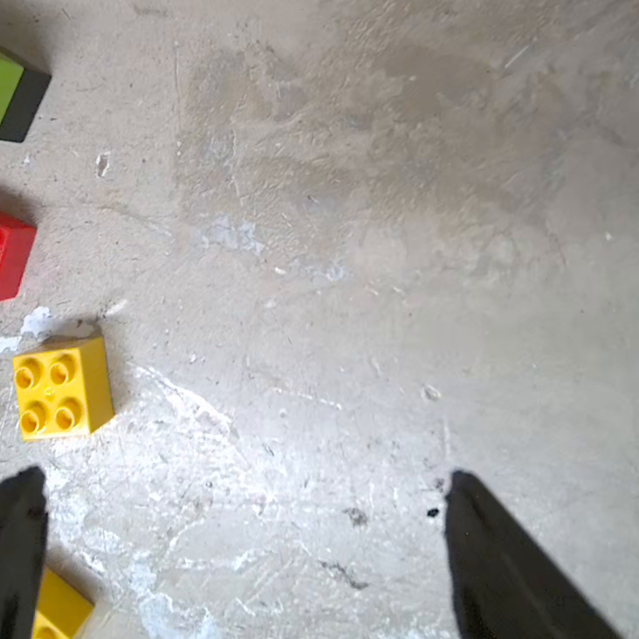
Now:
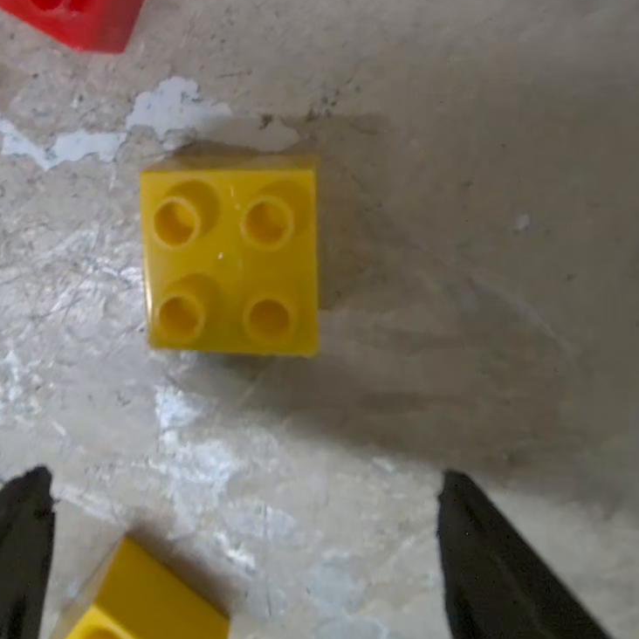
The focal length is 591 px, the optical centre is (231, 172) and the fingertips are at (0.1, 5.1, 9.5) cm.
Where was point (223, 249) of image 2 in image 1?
[45, 389]
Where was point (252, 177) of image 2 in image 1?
[53, 354]
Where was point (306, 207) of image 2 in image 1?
[75, 365]
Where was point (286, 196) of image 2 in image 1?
[65, 361]
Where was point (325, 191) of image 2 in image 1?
[107, 354]
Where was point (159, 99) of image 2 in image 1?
[34, 317]
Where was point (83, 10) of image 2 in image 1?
out of view
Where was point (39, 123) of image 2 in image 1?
out of view
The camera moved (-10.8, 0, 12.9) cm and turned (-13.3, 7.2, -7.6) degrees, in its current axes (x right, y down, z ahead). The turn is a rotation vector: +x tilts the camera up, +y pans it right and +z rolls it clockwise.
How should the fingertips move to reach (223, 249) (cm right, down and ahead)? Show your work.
In image 1: (45, 389)
Lens distortion: small
With the camera's turn undone = (45, 389) rotated by (13.3, -7.2, 7.6) degrees = (-47, 219)
Disparity in x = -47 − 223 = -270 px
Pixels from centre = -47 − 231 = -278 px
Depth = (focal length × move right − pixels from centre × move ahead) / disparity = (591 × (-10.8) − (-278) × 12.9) / (-270) = (-6382.8 − (-3586.2)) / (-270) = -2796.6 / (-270) = 10.4 cm
Right of the camera = (x − centre x) × depth / focal length = (223 − 231) × 10.4 / 591 = -0.1 cm
Down from the camera = (y − centre y) × depth / focal length = (249 − 172) × 10.4 / 591 = 1.4 cm
Offset = (right, down, depth) − fingertips = (-0.1, 1.4, 10.4) − (0.1, 5.1, 9.5) = (-0.2, -3.7, 0.9) cm
Between the fingers? no
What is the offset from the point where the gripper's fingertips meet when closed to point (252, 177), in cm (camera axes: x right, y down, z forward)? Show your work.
In image 1: (53, 354)
Lens distortion: small
With the camera's turn undone = (53, 354) rotated by (13.3, -7.2, 7.6) degrees = (-37, 187)
Disparity in x = -37 − 252 = -289 px
Pixels from centre = -37 − 231 = -268 px
Depth = (focal length × move right − pixels from centre × move ahead) / disparity = (591 × (-10.8) − (-268) × 12.9) / (-289) = (-6382.8 − (-3457.2)) / (-289) = -2925.6 / (-289) = 10.1 cm
Right of the camera = (x − centre x) × depth / focal length = (252 − 231) × 10.1 / 591 = 0.4 cm
Down from the camera = (y − centre y) × depth / focal length = (177 − 172) × 10.1 / 591 = 0.1 cm
Offset = (right, down, depth) − fingertips = (0.4, 0.1, 10.1) − (0.1, 5.1, 9.5) = (0.3, -5.0, 0.6) cm
Between the fingers? no
